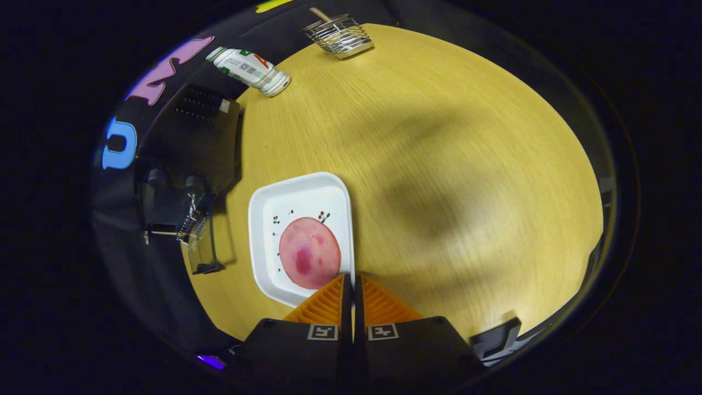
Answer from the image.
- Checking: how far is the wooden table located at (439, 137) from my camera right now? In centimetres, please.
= 14.1
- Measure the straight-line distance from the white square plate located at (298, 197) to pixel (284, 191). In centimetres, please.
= 2.2
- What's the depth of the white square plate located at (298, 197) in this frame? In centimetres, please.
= 19.6
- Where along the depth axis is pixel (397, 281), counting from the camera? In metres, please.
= 0.148
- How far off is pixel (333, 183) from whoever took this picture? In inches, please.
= 6.7
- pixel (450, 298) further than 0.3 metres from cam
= no
